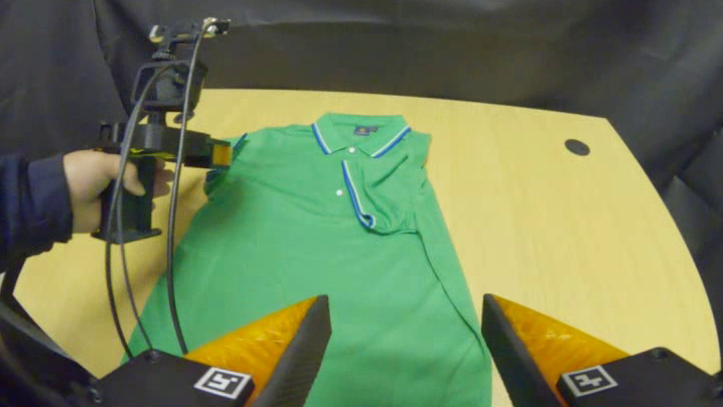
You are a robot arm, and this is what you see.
1. how far away is the sleeve at (241, 159) from the camera in this shot
(Unit: cm)
About 53.3 cm from the camera.
2. Please tell me the depth of the spot at (306, 316) as seen from the camera. (Unit: cm)
I'd say 13.1 cm.
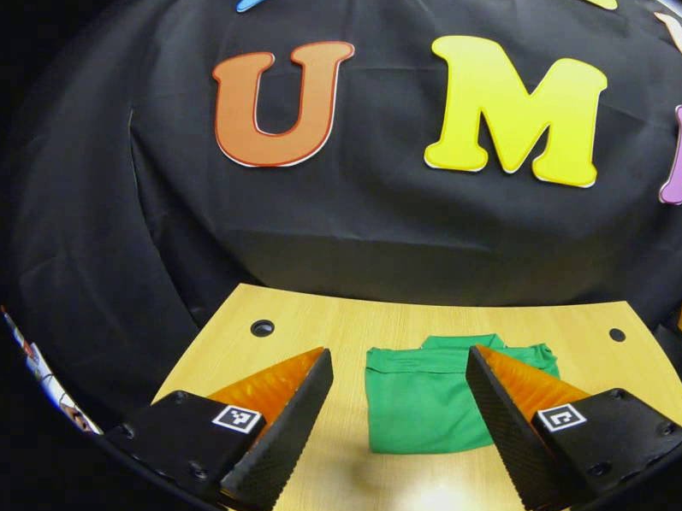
3. how far away is the wooden table at (305, 331) from the camera in this shot
(Unit: cm)
About 53.6 cm from the camera.
4. Please tell me the depth of the folded green polo shirt at (424, 395) as seen from the camera. (Unit: cm)
I'd say 36.7 cm.
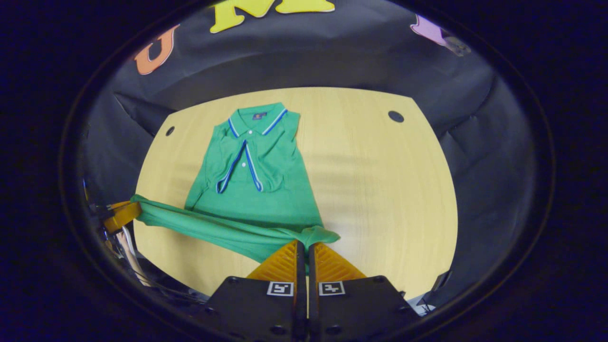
5. how far away is the collar at (256, 118) from the camera in this shot
(Unit: cm)
About 40.3 cm from the camera.
6. Please tell me the depth of the spot at (225, 191) as seen from the camera. (Unit: cm)
I'd say 31.1 cm.
